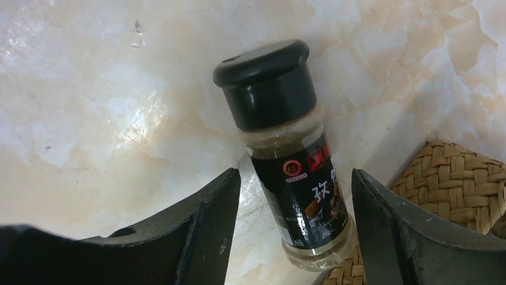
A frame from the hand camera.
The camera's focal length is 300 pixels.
Q: What lateral offset do the fingertips have to make up to be aligned with the black-capped spice bottle at pixel (264, 80)? Use millimetres. Answer in JSON. Positive means right.
A: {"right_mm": -11}
Q: How far is the black-capped spice bottle at pixel (264, 80) from where the picture was taken? Use millimetres. Answer in JSON.
A: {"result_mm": 113}
